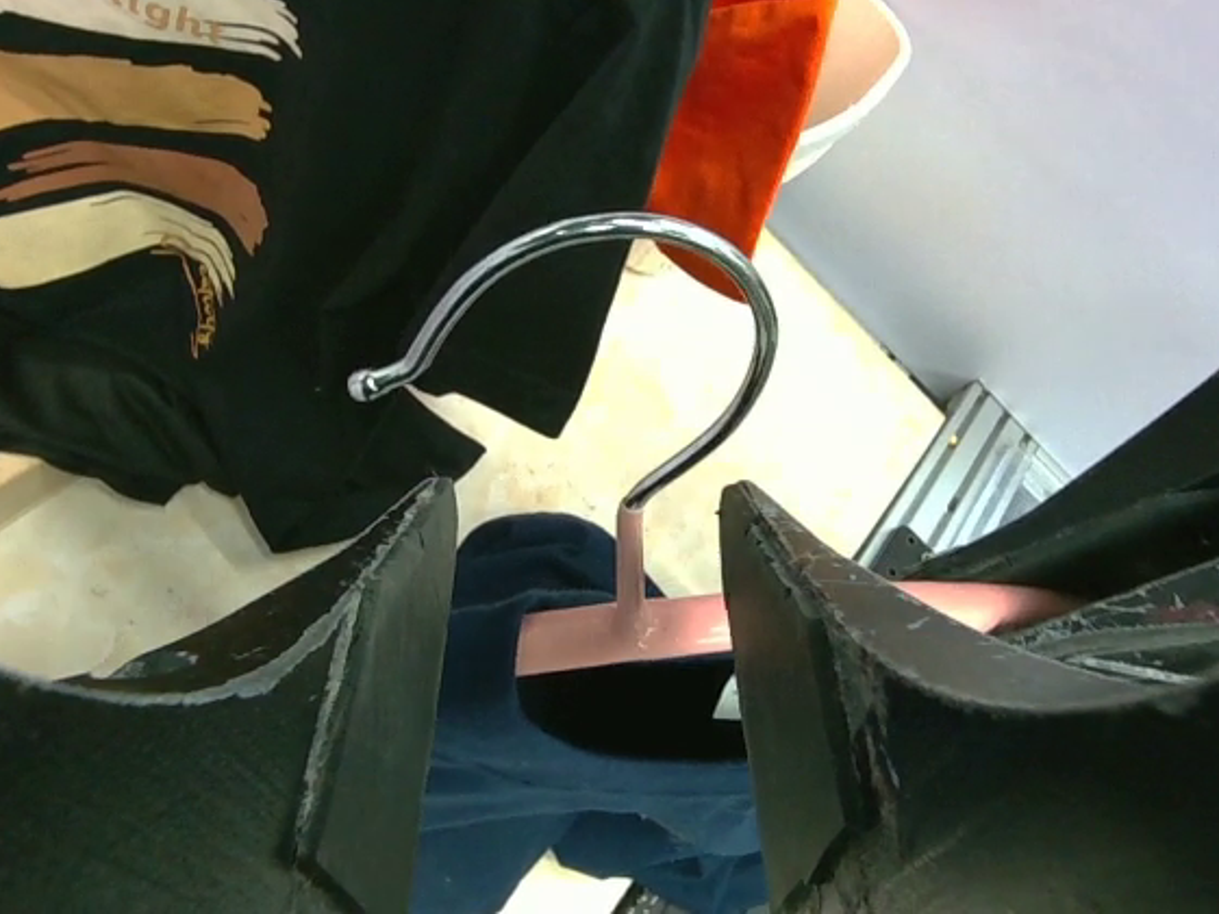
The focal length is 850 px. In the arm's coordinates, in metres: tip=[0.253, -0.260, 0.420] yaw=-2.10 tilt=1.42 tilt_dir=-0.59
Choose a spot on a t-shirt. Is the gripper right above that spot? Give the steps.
T-shirt: pixel (214, 120)
Spot straight below the gripper: (332, 773)
Gap right in the image ≈ -0.115 m
Gap up in the image ≈ 0.235 m
Image right, in the arm's axes = (cos(yaw), sin(yaw)) = (cos(-2.10), sin(-2.10)) = (-0.505, -0.863)
Image up, in the arm's axes = (-sin(yaw), cos(yaw)) = (0.863, -0.505)
Move = gap right × image right + gap up × image up = -0.115 × (-0.505, -0.863) + 0.235 × (0.863, -0.505) = (0.261, -0.019) m
Goal = tip + move = (0.253, -0.260) + (0.261, -0.019) = (0.514, -0.279) m
Distance to move = √(0.261² + (-0.019)²) = 0.262 m
Lined up (within 0.02 m)? 0.262 ≥ 0.02, so no
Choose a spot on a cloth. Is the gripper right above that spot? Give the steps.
Cloth: pixel (739, 120)
Spot straight below the gripper: (332, 773)
Gap right in the image ≈ 0.100 m
Gap up in the image ≈ 0.229 m
Image right, in the arm's axes = (cos(yaw), sin(yaw)) = (cos(-2.10), sin(-2.10)) = (-0.505, -0.863)
Image up, in the arm's axes = (-sin(yaw), cos(yaw)) = (0.863, -0.505)
Move = gap right × image right + gap up × image up = 0.100 × (-0.505, -0.863) + 0.229 × (0.863, -0.505) = (0.147, -0.202) m
Goal = tip + move = (0.253, -0.260) + (0.147, -0.202) = (0.400, -0.462) m
Distance to move = √(0.147² + (-0.202)²) = 0.250 m
Lined up (within 0.02 m)? 0.250 ≥ 0.02, so no
